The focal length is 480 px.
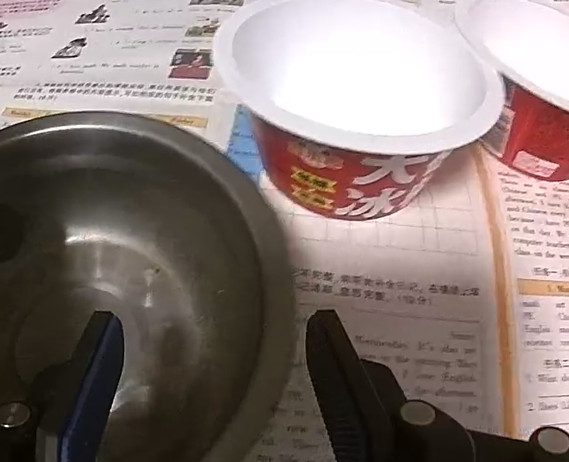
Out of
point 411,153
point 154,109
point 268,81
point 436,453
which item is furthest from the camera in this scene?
point 154,109

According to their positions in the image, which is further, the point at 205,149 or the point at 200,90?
the point at 200,90

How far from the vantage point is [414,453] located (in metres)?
0.073

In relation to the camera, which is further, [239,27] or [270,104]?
[239,27]

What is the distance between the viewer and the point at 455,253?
17.7 centimetres

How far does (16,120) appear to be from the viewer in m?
0.213

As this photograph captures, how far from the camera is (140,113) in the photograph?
0.217m

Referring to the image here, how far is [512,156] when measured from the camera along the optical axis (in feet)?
0.651

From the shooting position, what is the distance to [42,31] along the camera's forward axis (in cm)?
26.6

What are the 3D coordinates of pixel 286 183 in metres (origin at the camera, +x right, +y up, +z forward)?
(0.001, 0.018, 0.179)

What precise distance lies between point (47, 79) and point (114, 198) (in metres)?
0.127

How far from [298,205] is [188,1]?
182 mm

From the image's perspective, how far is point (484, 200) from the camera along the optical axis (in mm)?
192

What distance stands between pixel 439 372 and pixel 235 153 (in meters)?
0.121

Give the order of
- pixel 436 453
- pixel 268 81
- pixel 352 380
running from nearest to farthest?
pixel 436 453, pixel 352 380, pixel 268 81

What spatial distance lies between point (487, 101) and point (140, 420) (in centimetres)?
15.4

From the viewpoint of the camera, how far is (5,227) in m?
0.134

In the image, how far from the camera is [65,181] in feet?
0.511

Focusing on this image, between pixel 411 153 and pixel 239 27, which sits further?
pixel 239 27

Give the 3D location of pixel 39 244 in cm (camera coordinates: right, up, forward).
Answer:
(-8.8, -0.6, 15.7)

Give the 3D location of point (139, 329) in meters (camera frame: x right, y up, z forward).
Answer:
(-0.047, -0.033, 0.149)

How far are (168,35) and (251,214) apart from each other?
0.565 feet

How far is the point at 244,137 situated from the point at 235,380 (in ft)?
0.379
